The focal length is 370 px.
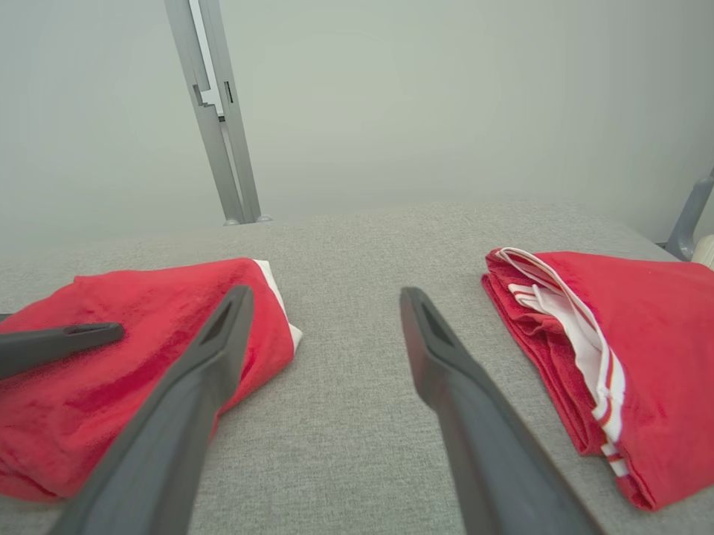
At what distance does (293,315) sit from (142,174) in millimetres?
585

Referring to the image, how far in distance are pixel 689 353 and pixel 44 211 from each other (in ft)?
3.277

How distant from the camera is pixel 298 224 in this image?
0.448 metres

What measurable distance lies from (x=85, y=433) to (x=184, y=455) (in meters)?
0.155

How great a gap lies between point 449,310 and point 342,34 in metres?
0.526

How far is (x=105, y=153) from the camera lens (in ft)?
2.143

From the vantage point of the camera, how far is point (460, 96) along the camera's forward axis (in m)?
0.684

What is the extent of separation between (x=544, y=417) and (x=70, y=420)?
0.854 feet

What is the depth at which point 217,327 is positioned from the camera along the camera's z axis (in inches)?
3.45

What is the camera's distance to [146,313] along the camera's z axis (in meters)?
0.211

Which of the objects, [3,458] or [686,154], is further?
[686,154]

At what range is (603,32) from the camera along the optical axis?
0.652 metres

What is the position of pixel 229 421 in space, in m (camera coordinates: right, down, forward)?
(-0.080, 0.097, 0.223)

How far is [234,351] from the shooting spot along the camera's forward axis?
0.085 m

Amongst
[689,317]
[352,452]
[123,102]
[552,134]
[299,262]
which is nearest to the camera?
[352,452]

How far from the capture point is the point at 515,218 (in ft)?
1.456

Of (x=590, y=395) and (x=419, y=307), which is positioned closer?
(x=419, y=307)

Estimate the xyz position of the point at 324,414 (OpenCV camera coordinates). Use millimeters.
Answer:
(-20, 92, 229)

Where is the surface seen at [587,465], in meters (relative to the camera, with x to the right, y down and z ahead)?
(0.124, 0.107, 0.209)

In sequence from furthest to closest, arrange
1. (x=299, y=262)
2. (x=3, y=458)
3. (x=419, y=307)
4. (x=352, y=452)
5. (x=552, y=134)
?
(x=552, y=134) → (x=299, y=262) → (x=352, y=452) → (x=3, y=458) → (x=419, y=307)

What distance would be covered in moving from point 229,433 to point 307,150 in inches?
23.07

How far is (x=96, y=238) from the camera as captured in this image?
29.39 inches

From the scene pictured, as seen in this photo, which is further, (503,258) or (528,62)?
(528,62)
